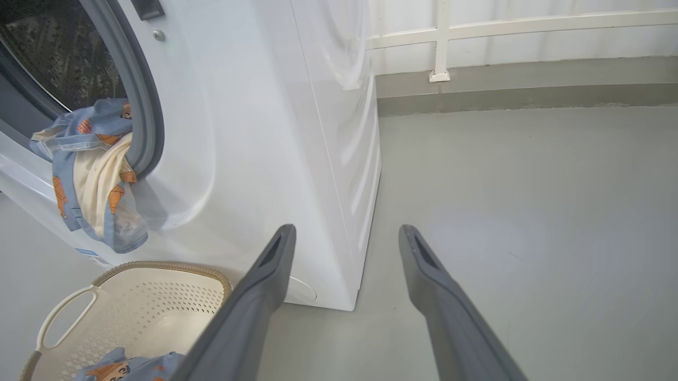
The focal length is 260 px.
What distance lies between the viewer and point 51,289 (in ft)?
1.981

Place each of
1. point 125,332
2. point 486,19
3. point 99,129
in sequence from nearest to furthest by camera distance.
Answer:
point 99,129
point 125,332
point 486,19

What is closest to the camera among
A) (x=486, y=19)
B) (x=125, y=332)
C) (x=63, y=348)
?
(x=63, y=348)

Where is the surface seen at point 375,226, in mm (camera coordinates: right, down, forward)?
(80, 80, 582)

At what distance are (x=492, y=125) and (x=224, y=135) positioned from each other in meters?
0.824

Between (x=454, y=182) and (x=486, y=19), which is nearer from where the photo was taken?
(x=454, y=182)

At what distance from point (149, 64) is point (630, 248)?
73.4 cm

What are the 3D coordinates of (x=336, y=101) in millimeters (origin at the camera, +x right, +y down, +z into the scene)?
(-4, -102, 300)

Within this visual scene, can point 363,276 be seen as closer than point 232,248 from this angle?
No

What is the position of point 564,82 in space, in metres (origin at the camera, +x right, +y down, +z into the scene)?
(0.695, -0.335, 0.790)

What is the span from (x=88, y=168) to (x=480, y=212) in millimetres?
656

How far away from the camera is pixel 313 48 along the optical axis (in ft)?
0.753

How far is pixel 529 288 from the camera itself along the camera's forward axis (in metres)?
0.424

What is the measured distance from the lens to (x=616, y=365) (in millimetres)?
325

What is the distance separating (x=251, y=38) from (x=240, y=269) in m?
0.334

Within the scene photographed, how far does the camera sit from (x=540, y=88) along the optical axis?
797 millimetres

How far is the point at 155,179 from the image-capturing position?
0.320 metres

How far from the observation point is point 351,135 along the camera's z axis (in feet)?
1.225

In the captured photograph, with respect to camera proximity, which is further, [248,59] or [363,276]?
[363,276]

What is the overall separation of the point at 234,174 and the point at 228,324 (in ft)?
0.703

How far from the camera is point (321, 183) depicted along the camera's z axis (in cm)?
26.6

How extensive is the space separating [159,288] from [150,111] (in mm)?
371

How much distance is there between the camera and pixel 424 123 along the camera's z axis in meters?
0.884
